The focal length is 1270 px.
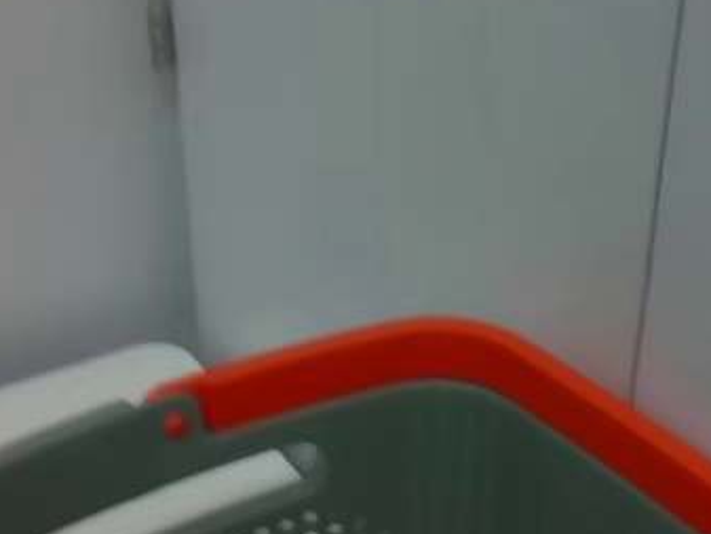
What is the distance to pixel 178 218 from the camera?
819 mm

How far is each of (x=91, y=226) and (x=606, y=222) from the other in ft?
1.40

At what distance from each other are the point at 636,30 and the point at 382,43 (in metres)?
0.16

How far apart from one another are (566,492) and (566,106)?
14.2cm

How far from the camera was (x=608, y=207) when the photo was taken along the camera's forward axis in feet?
1.47

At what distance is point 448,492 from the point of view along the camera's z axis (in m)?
0.51

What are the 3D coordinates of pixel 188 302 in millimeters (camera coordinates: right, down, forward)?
(-110, 24, 853)

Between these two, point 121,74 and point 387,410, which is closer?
point 387,410

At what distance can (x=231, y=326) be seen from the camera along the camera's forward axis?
2.610 feet

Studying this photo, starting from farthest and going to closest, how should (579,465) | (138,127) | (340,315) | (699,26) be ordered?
(138,127) → (340,315) → (579,465) → (699,26)

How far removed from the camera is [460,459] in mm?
504

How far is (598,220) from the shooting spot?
454 mm

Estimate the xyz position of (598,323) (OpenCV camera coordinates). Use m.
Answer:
(0.090, 0.021, 0.470)

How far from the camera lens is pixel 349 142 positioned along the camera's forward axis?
599 millimetres

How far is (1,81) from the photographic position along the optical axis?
0.73 meters

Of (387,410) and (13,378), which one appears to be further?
(13,378)

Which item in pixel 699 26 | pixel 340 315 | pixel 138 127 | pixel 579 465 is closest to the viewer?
pixel 699 26

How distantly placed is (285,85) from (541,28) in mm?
213

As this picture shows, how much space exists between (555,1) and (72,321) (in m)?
0.47

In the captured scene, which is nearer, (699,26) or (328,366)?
(699,26)

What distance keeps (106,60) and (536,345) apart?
13.96 inches

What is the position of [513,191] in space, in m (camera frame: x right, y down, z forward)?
(0.062, -0.030, 0.494)

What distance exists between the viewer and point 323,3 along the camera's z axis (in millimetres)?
583
